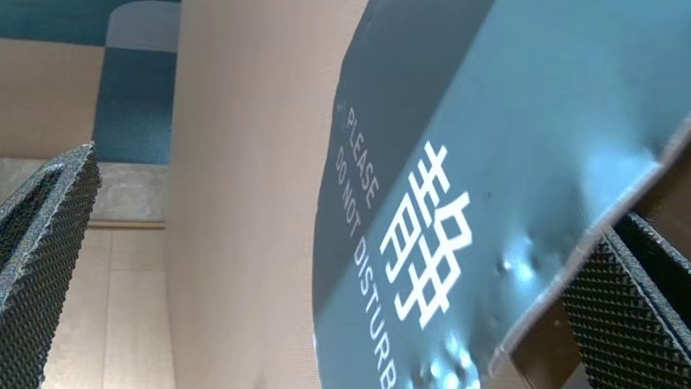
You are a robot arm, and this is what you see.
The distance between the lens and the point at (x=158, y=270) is 47.1 in.
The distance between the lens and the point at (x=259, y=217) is 15.2 in.
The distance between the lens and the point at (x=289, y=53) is 12.7 in.
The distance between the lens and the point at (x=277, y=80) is 13.6 in.
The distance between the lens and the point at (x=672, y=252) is 3.9 in.
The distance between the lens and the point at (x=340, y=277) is 4.9 in.
